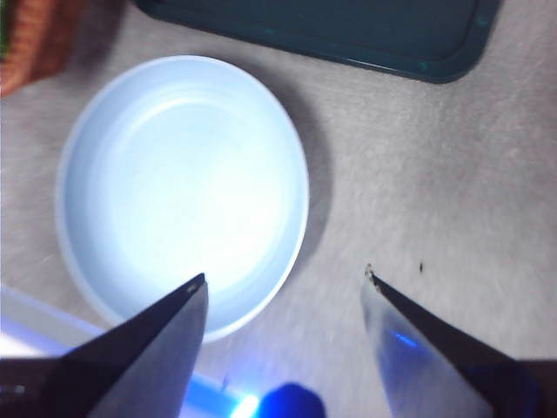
The horizontal and vertical correction to target the dark tray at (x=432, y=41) is 3.6 inches right and 3.2 inches up.
The plate at (x=183, y=174) appears at a camera distance of 11.9 inches.
